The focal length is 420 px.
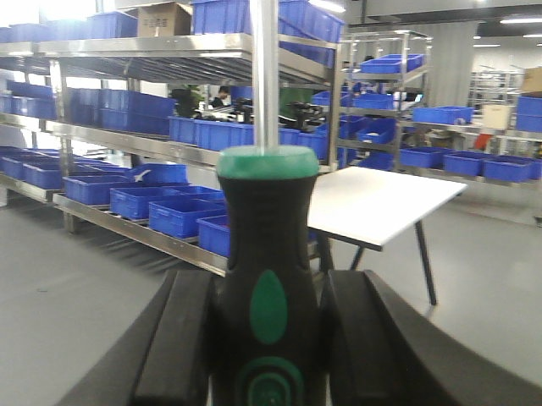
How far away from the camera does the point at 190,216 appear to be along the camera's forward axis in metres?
2.288

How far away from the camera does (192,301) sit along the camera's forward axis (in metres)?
0.095

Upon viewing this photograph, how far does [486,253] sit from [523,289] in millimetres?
537

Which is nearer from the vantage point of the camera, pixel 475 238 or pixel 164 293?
pixel 164 293

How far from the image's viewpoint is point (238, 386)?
99 mm

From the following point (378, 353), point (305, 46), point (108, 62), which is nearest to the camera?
point (378, 353)

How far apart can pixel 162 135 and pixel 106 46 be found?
0.783m

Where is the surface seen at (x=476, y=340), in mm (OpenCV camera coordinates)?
(977, 715, 2011)

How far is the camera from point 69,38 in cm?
253.5

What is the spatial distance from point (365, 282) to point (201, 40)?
1882mm

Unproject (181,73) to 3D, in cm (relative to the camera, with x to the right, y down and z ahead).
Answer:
(-57.1, -75.5, 269.9)

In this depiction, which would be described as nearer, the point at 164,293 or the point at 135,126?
the point at 164,293

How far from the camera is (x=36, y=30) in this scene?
2799 mm

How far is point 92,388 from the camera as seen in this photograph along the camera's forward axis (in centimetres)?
6.8

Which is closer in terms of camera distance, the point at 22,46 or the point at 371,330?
the point at 371,330

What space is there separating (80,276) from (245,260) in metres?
2.731

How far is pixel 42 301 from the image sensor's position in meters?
2.241

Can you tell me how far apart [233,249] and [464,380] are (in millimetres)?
59

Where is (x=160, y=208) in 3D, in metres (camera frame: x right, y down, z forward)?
(-0.619, 0.102, 2.359)

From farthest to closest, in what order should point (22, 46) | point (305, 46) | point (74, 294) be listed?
point (22, 46) → point (74, 294) → point (305, 46)

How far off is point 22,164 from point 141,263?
4.512 ft

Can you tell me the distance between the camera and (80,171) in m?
3.197

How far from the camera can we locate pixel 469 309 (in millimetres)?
2283
